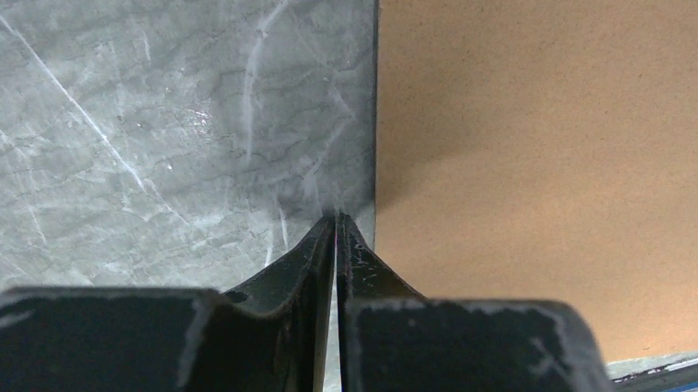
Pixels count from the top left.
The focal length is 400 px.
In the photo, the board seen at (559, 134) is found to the right of the gripper.
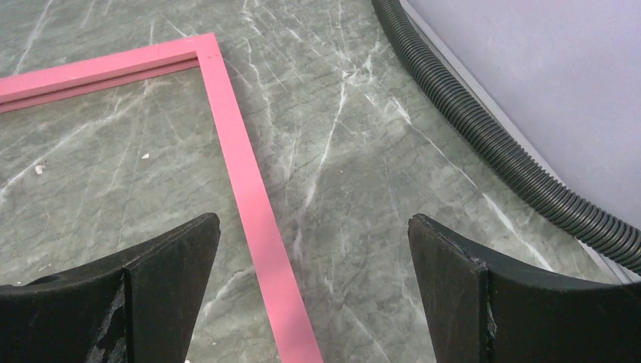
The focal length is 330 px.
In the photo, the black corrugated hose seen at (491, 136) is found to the right of the gripper.
